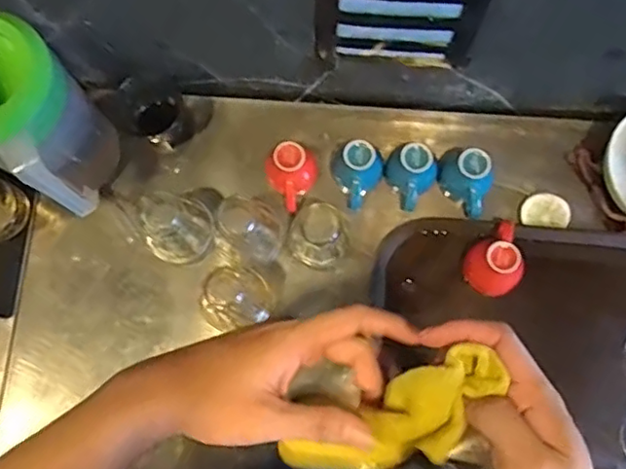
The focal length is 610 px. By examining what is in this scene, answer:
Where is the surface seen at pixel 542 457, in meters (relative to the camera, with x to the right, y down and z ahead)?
(0.121, 0.117, 0.321)

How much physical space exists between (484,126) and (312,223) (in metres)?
0.265

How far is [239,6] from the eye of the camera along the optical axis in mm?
581

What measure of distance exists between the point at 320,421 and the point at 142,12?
0.456m

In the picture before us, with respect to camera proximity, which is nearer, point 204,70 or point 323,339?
point 323,339

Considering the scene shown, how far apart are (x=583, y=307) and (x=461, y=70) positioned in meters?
0.325

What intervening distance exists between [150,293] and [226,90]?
259 millimetres

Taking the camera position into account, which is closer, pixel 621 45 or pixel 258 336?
pixel 258 336

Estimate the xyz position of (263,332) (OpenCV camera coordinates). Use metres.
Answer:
(-0.031, 0.061, 0.381)

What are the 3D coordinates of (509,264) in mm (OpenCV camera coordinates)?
(211, 32, 658)

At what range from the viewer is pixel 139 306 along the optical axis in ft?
2.372

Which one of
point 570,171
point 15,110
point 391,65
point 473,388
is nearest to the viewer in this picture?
point 473,388

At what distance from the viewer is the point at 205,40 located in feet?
2.123

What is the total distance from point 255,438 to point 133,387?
81 mm

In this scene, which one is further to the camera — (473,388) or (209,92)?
(209,92)

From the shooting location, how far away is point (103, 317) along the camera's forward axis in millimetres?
732

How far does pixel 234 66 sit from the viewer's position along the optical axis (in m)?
0.711

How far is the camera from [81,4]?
58.8 centimetres

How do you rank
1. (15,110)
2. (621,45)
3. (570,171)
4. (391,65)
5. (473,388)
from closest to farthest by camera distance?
(473,388) < (15,110) < (621,45) < (391,65) < (570,171)

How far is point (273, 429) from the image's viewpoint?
0.361 meters

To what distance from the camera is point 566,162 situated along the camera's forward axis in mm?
746

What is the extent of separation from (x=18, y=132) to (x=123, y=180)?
0.686ft

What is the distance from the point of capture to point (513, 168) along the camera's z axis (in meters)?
0.740
